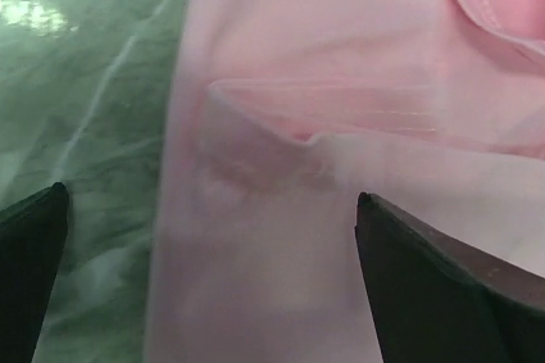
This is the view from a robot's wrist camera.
**Question:** Along the line the hand is pointing, how far ahead of the fingertips does the pink cloth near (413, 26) lie? I need it in centimetres.
**Answer:** Approximately 6.9 centimetres

**Question:** Checking alignment with the pink cloth: does the arm go left or right?
**Answer:** Right

